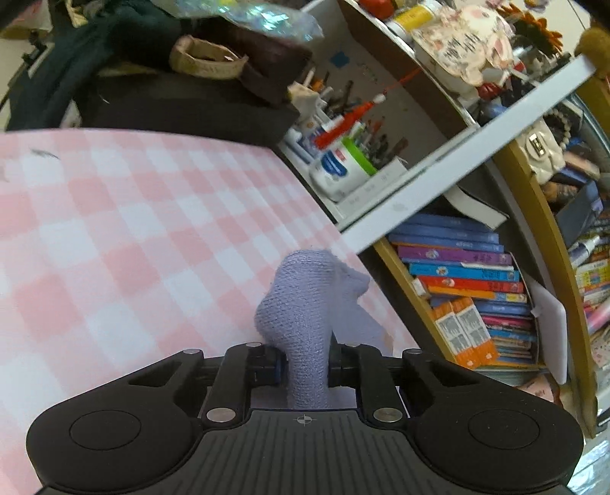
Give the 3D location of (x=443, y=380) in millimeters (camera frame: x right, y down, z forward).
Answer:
(43, 37, 76)

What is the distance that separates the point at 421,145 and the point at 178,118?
22.15 inches

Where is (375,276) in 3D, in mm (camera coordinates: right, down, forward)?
(125, 25, 502)

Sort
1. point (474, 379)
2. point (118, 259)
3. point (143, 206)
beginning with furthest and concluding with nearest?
point (143, 206) > point (118, 259) > point (474, 379)

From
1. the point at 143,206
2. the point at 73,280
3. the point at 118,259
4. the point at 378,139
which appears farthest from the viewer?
the point at 378,139

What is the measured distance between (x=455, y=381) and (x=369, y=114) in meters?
0.626

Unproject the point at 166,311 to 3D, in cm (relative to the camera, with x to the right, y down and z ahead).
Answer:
(-7.2, 2.5, 13.2)

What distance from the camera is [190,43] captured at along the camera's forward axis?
0.234 m

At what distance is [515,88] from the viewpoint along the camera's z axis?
0.350 m

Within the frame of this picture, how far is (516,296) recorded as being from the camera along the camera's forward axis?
465mm

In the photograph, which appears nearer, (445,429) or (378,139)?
(445,429)

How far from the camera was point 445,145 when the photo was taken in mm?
393

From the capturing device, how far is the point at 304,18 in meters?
0.253

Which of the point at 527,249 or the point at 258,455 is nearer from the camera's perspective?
the point at 258,455

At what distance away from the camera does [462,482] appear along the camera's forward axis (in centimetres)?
3.4

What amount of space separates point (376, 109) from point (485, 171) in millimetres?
306

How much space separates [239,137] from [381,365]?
13.39 inches

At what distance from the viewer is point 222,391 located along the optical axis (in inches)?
2.76

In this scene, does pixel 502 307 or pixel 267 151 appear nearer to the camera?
pixel 267 151

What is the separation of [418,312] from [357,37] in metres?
0.660

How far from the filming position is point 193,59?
0.765ft

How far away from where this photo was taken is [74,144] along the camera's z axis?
125 millimetres

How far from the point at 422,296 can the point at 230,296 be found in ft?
1.291
